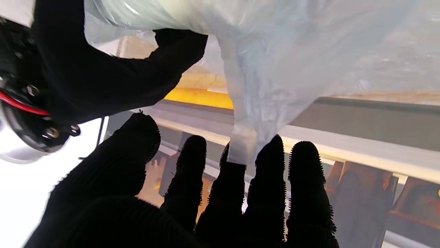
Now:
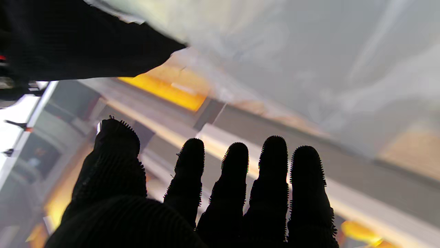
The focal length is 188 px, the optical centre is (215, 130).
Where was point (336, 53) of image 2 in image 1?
[398, 11]
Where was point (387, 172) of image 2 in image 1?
out of view
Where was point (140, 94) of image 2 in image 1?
[181, 107]
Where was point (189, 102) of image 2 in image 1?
[228, 102]
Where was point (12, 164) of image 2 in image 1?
hidden
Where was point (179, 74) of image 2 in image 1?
[215, 79]
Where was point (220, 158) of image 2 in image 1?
hidden
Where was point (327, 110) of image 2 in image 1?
[390, 73]
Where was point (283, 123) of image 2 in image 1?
[335, 99]
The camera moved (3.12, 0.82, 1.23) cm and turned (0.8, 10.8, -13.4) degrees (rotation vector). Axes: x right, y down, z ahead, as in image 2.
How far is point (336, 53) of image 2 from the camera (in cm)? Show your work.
In image 1: (398, 11)
Lens distortion: too large to triangulate
Estimated depth: about 17.8 cm
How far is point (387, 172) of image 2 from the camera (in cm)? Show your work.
In image 1: out of view, so can't triangulate
Estimated depth: about 35.3 cm
